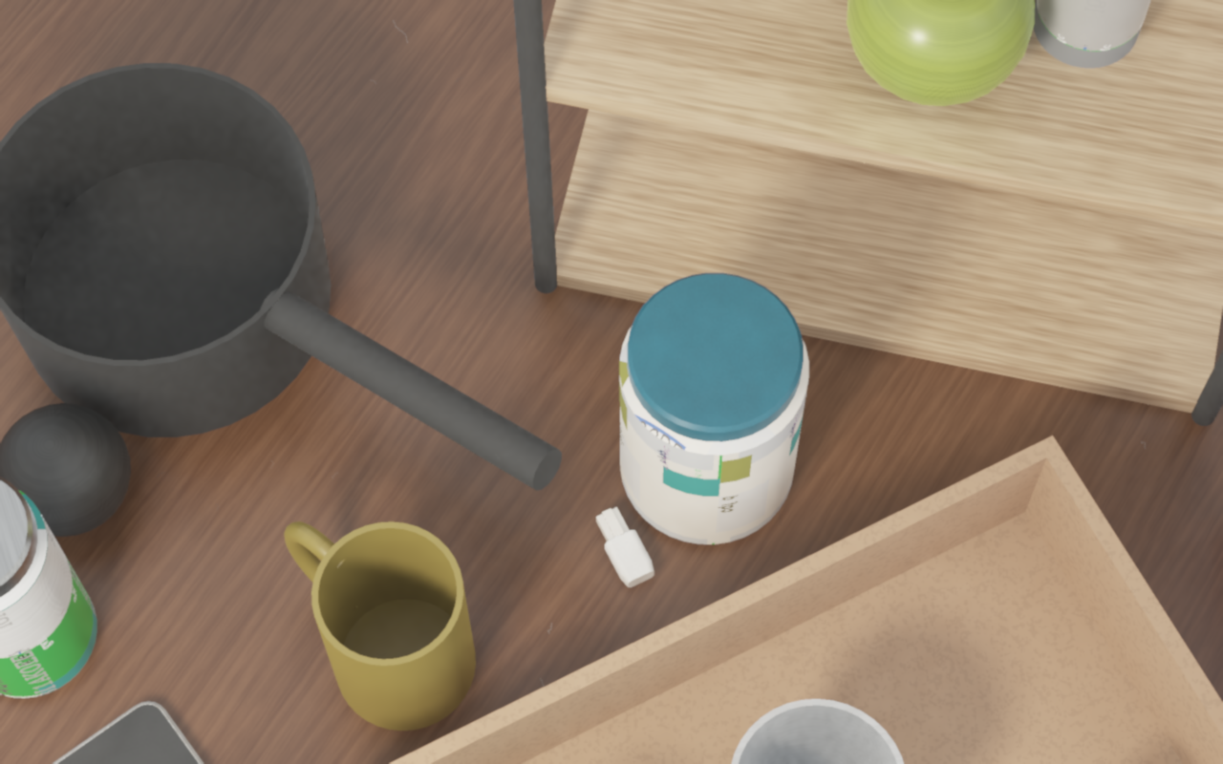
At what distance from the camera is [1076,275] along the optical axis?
4.396 ft

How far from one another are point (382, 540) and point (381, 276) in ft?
0.669

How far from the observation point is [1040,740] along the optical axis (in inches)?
49.12

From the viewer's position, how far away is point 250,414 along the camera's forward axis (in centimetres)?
132.4

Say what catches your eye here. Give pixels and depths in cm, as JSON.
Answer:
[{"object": "ball", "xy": [67, 466], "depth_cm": 124.4}, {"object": "jar", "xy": [711, 407], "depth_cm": 116.7}]

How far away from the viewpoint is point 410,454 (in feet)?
4.313

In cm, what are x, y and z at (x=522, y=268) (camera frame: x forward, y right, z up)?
(135.8, -4.7, 6.0)

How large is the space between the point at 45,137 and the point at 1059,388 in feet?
1.769

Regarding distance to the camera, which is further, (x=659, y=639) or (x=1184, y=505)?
(x=1184, y=505)

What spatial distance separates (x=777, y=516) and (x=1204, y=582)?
0.217 meters

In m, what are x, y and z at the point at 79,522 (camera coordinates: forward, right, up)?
(1.259, -0.262, -0.069)

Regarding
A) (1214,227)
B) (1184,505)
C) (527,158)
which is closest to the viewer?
(1214,227)

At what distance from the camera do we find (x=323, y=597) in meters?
1.191

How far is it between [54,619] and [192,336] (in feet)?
0.652

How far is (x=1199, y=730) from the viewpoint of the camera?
1.199 metres

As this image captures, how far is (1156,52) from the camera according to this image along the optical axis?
117.2 cm

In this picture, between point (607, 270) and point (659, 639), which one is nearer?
point (659, 639)

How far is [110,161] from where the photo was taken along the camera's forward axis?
1.366 metres
